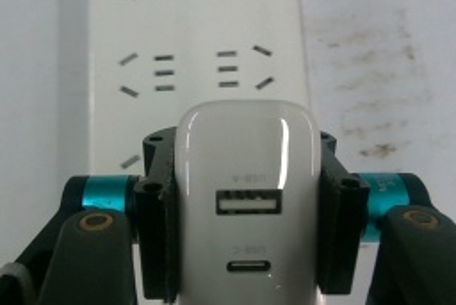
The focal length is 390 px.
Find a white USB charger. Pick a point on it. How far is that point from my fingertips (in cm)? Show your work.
Where the fingertips would meet: pixel (235, 202), depth ≈ 11.2 cm
White USB charger: pixel (250, 216), depth ≈ 9.2 cm
Forward = object depth - fingertip depth = 9.2 - 11.2 = -2.0 cm
Right of the fingertips ≈ 0.2 cm
Down from the fingertips ≈ 0.2 cm
Straight-line distance = √(forward² + right² + down²) = √((-2.0)² + 0.2² + 0.2²) = 2.0 cm
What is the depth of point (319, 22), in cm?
18.6
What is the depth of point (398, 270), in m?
0.069
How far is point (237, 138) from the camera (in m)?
0.092
